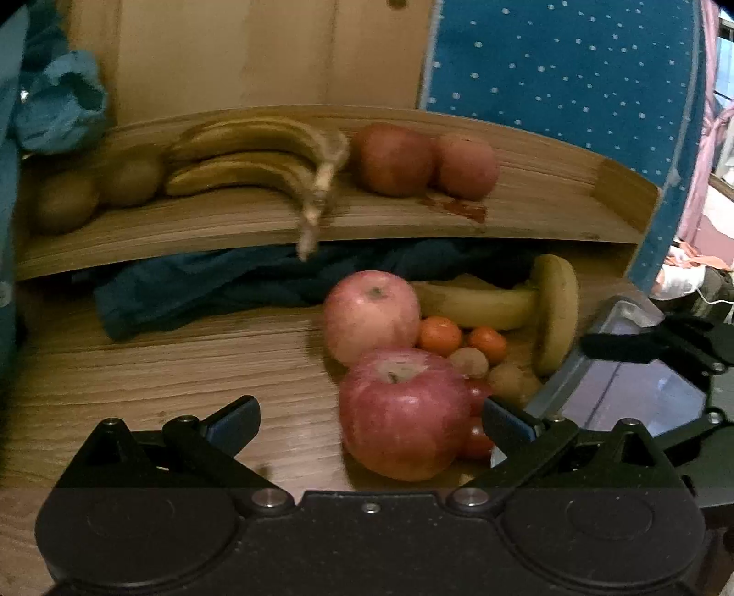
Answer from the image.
What's the minimum gripper opening that fits around the red apple at 403,402? No need to be exact.
6 centimeters
For this photo, is the blue dotted cloth at 600,75 or the small red tomato at 477,448 closer to the camera?
The small red tomato
Quick one: depth of the red apple at 403,402? No need to be exact.
14 centimeters
